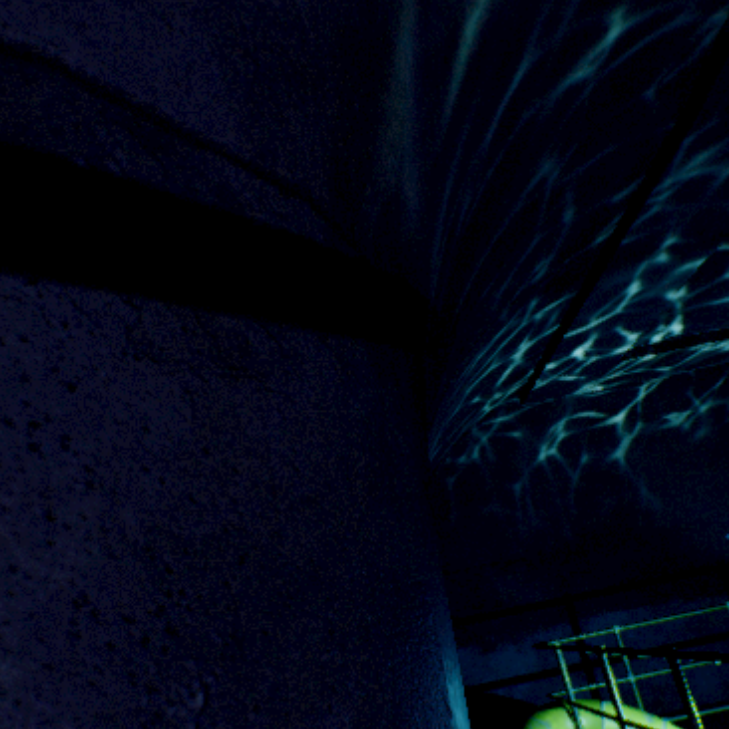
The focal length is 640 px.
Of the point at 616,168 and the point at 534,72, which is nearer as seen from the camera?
the point at 534,72

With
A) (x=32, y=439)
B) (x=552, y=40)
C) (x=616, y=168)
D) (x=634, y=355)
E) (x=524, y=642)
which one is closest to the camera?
(x=32, y=439)

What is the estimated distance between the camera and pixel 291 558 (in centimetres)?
71

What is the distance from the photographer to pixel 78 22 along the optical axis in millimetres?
695

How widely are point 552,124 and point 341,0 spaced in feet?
6.41

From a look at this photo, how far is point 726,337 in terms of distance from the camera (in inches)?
262

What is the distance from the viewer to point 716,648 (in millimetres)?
7852

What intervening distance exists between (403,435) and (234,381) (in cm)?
45

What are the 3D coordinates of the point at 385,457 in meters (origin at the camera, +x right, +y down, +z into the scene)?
(0.03, 0.15, 1.01)

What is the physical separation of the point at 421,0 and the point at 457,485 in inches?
284

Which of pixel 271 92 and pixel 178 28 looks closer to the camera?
pixel 178 28

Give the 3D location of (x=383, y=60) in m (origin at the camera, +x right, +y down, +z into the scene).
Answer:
(0.03, -0.52, 1.19)

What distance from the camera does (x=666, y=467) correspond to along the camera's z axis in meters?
8.35

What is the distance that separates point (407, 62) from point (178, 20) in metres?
0.59

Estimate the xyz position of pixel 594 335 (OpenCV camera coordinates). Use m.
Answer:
(2.03, -0.22, 5.78)

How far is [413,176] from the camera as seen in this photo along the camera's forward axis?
133 cm

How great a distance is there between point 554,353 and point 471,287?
3.20 meters

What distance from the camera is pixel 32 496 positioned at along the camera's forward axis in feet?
1.70

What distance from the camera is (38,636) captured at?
0.48 meters

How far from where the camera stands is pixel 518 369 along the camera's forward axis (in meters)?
6.31

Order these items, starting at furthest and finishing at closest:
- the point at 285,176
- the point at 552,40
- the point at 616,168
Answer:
the point at 616,168 → the point at 552,40 → the point at 285,176

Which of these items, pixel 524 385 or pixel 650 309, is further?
pixel 524 385

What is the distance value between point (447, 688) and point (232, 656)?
20.3 inches
